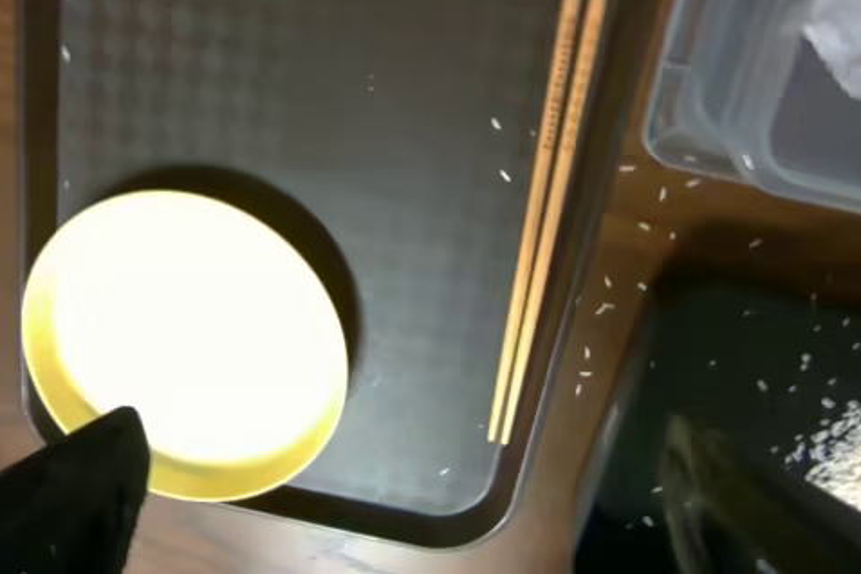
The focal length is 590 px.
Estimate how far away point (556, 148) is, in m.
0.290
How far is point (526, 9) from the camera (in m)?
0.277
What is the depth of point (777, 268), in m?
0.298
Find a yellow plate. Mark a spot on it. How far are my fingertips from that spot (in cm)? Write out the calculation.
Where the fingertips would meet: at (395, 461), depth: about 9.5 cm
Yellow plate: at (183, 327), depth: about 33.5 cm
Forward = object depth - fingertip depth = 33.5 - 9.5 = 24.0 cm
Right of the fingertips: about -12.2 cm
Down from the fingertips: about 1.2 cm
Distance = sqrt(forward^2 + right^2 + down^2) = sqrt(24.0^2 + (-12.2)^2 + 1.2^2) = 26.9 cm
